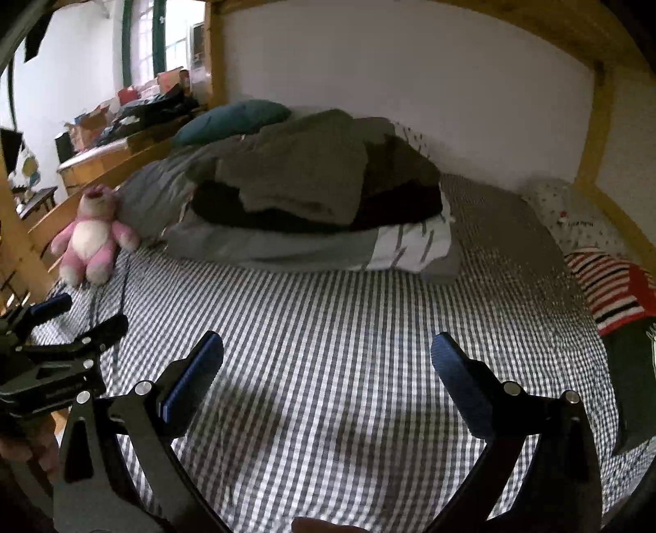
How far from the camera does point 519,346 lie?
382mm

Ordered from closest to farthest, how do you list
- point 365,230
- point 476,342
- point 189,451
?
point 189,451, point 476,342, point 365,230

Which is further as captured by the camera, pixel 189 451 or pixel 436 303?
pixel 436 303

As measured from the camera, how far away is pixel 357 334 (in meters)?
0.42

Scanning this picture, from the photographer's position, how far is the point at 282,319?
44.7 cm

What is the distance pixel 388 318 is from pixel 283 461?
30.3 cm

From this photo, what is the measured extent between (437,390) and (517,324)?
0.26 m

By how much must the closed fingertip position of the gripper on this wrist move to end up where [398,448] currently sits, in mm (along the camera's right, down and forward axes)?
(96, 209, 142)

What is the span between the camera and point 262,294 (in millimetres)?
499

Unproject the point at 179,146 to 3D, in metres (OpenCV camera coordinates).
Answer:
(-0.742, -0.614, 1.003)

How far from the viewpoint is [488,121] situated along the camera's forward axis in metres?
0.84

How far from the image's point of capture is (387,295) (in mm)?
496

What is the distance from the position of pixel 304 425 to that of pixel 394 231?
0.43m

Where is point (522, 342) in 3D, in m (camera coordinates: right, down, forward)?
(0.399, 0.151, 0.387)

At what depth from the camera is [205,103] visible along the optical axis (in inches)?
49.34

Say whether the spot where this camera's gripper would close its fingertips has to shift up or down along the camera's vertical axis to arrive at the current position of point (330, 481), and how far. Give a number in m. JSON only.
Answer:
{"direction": "down", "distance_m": 0.240}

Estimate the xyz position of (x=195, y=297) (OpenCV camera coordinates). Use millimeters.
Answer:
(-284, 60, 489)

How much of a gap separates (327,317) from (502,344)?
35.1 centimetres

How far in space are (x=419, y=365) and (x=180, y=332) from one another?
1.434ft

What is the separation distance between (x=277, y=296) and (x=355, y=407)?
263 millimetres

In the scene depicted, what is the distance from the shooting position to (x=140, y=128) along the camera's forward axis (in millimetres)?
956

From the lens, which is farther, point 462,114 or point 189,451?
point 462,114

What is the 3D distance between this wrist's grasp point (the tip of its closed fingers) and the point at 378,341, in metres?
0.31

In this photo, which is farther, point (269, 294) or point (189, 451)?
point (269, 294)

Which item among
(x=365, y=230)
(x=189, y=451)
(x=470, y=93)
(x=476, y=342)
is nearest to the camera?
(x=189, y=451)

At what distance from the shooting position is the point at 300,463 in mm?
260

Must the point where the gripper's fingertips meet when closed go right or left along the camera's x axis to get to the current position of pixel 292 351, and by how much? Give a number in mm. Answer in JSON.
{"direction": "left", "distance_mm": 57}
